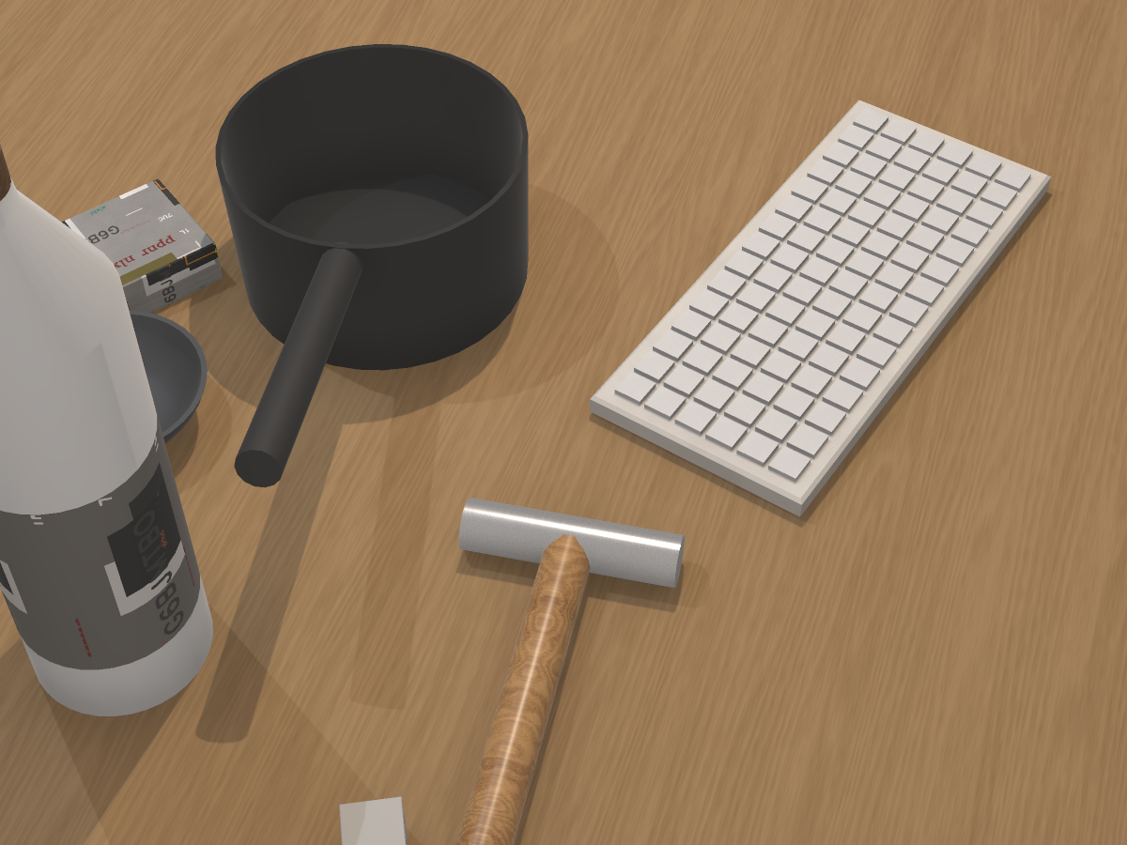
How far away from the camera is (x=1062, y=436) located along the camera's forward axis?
3.227 ft

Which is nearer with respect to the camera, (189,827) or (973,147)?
(189,827)

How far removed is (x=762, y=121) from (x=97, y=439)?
55.5 centimetres

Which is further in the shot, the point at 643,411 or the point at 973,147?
the point at 973,147

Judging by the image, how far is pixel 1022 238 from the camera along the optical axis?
1084 millimetres

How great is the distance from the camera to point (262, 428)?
2.727 ft

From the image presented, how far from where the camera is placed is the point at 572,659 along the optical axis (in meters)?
0.89

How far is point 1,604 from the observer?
36.20 inches

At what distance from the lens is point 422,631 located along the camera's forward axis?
90.6cm

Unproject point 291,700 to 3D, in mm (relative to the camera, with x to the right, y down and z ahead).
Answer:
(-130, 133, 880)

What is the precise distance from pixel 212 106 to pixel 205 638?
419mm

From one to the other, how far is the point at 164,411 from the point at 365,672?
0.671 ft

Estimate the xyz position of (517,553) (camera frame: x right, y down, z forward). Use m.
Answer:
(-0.023, 0.065, 0.919)

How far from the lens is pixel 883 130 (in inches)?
44.23

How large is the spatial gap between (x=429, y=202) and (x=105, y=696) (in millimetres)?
380

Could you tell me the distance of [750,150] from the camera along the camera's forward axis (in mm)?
1138

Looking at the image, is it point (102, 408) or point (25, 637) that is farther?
point (25, 637)
